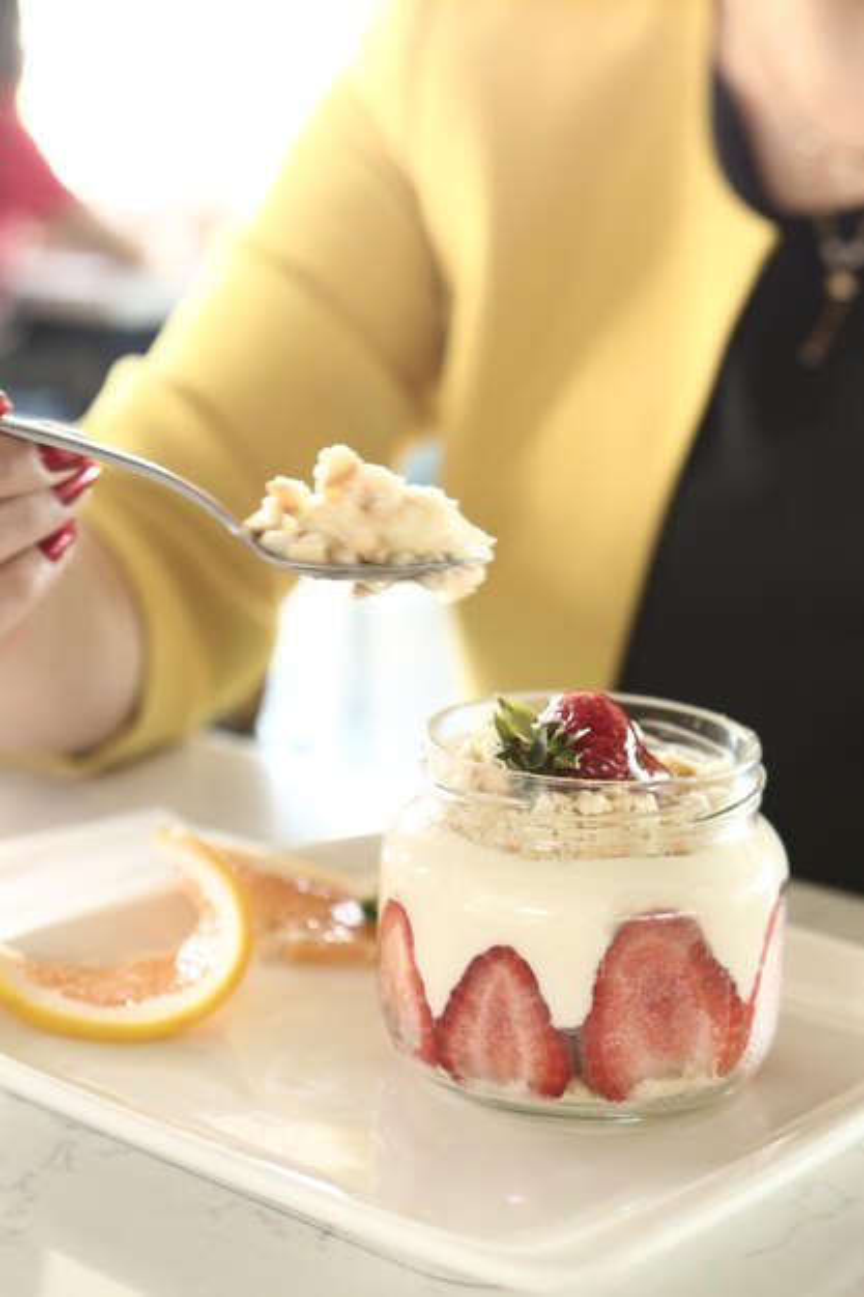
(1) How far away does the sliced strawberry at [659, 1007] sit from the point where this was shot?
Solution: 0.593 m
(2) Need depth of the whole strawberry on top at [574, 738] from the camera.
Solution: 0.609 m
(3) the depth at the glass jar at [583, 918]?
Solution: 0.587 m
